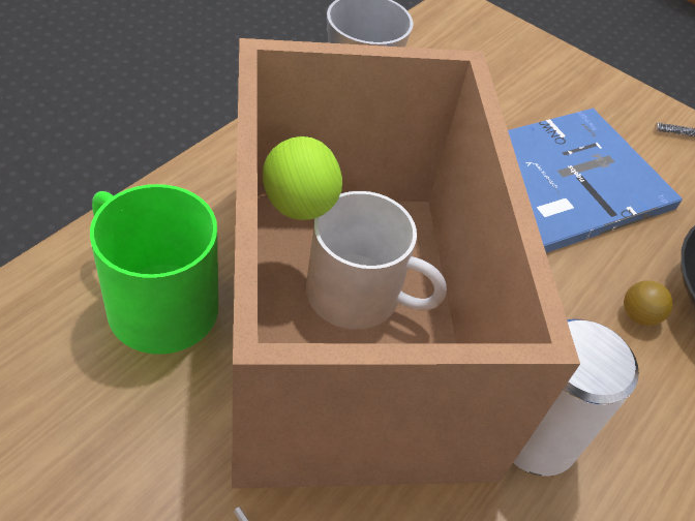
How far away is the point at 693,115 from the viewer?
0.894 meters

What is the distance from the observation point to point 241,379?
42.7 centimetres

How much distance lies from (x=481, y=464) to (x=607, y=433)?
131mm

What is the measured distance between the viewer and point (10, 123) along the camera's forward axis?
5.603ft

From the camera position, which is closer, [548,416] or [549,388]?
[549,388]

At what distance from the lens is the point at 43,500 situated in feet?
1.712

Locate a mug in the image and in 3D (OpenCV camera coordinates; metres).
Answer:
(156, 246), at (-0.161, -0.012, 0.637)

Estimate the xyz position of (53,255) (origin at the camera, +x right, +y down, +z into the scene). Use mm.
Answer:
(-255, -4, 654)

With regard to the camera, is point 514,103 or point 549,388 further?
point 514,103

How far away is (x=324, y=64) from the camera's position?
610 mm

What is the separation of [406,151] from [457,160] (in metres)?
0.060

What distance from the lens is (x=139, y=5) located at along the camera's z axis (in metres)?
2.051

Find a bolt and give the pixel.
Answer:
(684, 130)

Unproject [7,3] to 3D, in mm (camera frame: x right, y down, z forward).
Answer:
(-894, -676, 1987)

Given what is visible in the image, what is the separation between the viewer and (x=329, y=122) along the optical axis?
25.89 inches

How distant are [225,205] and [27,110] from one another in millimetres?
1236

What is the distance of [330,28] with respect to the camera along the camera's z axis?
0.752m

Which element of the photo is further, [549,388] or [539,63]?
[539,63]

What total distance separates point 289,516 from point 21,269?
311 mm
